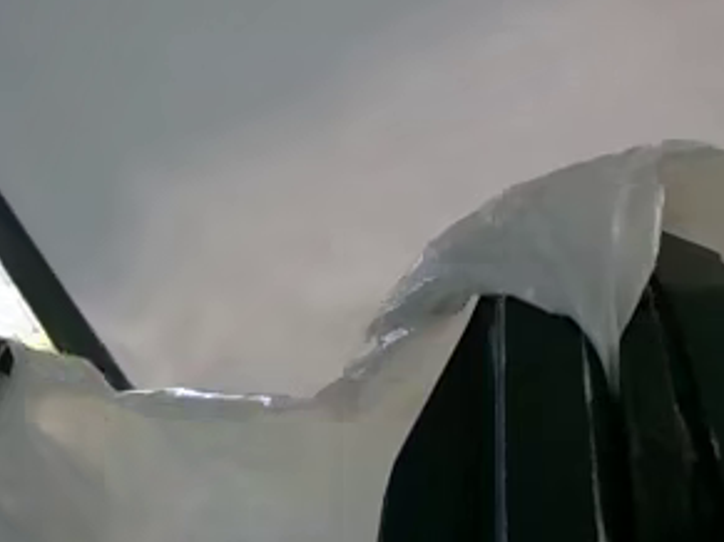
the spot at pixel [650, 162] depth (from camera): 9.2 cm.
the spot at pixel [608, 386]–the spot at pixel [585, 366] distance: 0.2 cm.
the spot at pixel [501, 41] distance to camera: 84.4 cm.
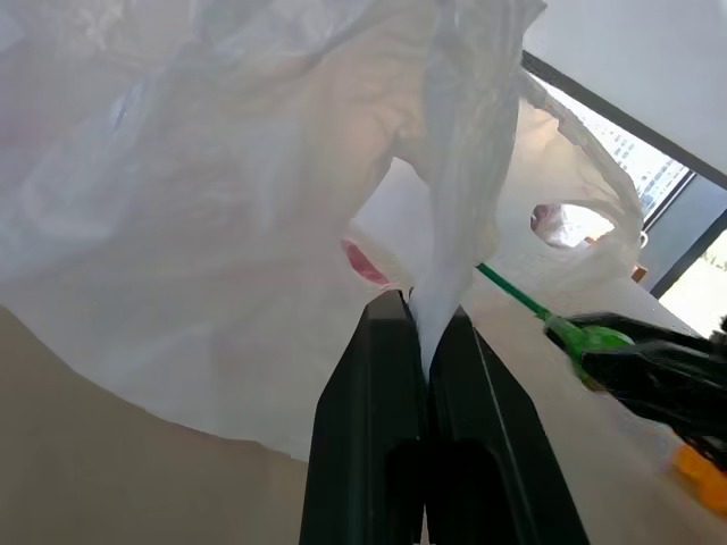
the spot at pixel [395, 330] depth (from camera): 7.0 cm.
the spot at pixel [327, 387]–the spot at pixel [439, 371] distance: 1.7 cm.
the spot at pixel [451, 391] distance to camera: 6.1 cm.
